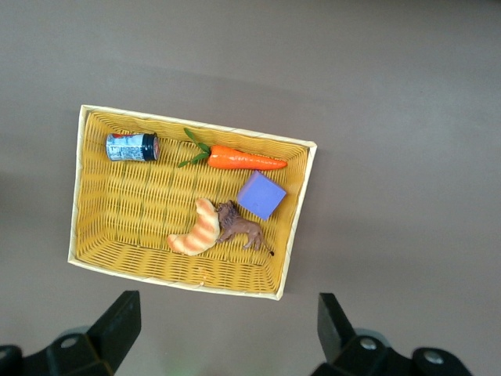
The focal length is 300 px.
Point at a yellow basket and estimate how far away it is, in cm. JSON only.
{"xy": [129, 203], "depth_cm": 57.5}
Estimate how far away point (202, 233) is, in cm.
55.7
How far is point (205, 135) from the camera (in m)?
0.521
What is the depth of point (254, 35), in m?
0.534
